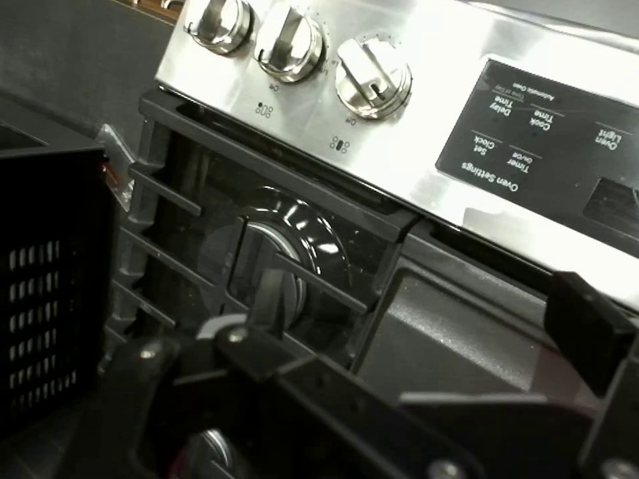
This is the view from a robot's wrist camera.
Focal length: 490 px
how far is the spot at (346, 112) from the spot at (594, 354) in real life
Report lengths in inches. about 10.2 inches
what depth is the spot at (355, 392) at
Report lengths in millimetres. about 89 millimetres
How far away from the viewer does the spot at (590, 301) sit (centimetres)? about 13.5 centimetres
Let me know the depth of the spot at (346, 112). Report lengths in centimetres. about 35.2 centimetres
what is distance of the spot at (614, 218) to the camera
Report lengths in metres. about 0.289 metres
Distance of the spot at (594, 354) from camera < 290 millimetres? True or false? true
